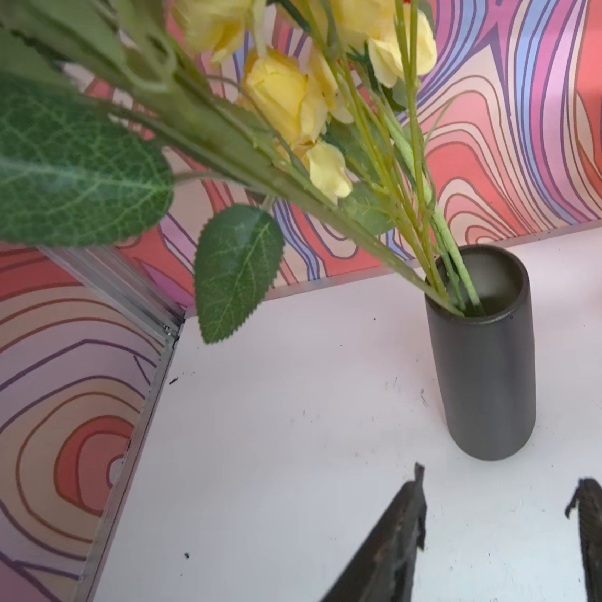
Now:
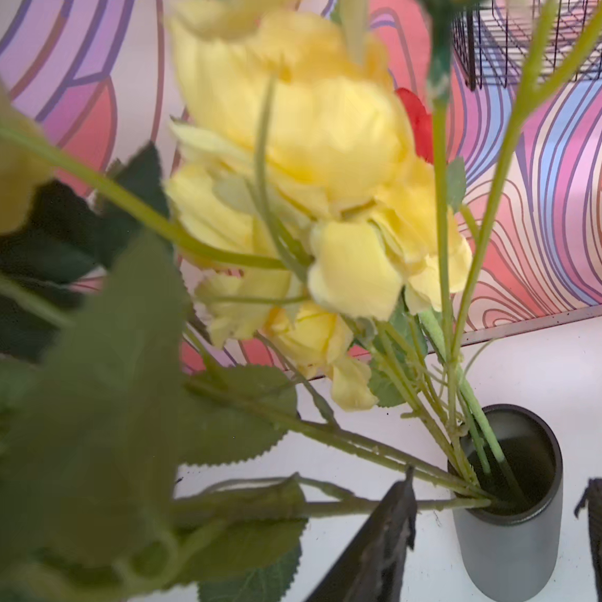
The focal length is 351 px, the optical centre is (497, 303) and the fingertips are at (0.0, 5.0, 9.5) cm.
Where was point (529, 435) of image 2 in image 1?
[503, 286]
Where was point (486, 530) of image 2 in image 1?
[455, 335]
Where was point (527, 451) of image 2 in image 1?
[501, 301]
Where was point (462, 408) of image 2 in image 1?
[435, 237]
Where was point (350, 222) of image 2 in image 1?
out of view
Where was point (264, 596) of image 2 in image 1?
[253, 291]
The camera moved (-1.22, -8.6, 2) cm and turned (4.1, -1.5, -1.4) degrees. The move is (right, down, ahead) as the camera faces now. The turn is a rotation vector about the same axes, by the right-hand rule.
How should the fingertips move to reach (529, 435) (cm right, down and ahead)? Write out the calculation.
Same point in image 1: (503, 286)
Lens distortion: small
Corrected for the turn = (503, 286) rotated by (-4.1, 1.5, 1.4) degrees = (512, 311)
Parallax in y = 311 - 435 = -124 px
Pixels from centre = 311 - 303 = 8 px
Depth = (focal length * move down - pixels from centre * move ahead) / parallax = (351 * (-8.6) - 8 * 2) / (-124) = (-3018.6 - 16) / (-124) = -3034.6 / (-124) = 24.5 cm
Right of the camera ≈ 2.2 cm
Down from the camera ≈ 8.6 cm
Offset = (right, down, depth) - fingertips = (2.2, 8.6, 24.5) - (0.0, 5.0, 9.5) = (2.2, 3.6, 15.0) cm
Would the fingertips close on that exact spot? no
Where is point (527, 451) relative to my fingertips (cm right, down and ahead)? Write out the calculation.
Same point in image 1: (501, 301)
Lens distortion: small, but non-square pixels can throw off triangulation
Estimated depth ≈ 24.2 cm
Right of the camera ≈ 2.1 cm
Down from the camera ≈ 9.5 cm
Offset = (right, down, depth) - fingertips = (2.1, 9.5, 24.2) - (0.0, 5.0, 9.5) = (2.1, 4.5, 14.7) cm
Would the fingertips close on that exact spot? no
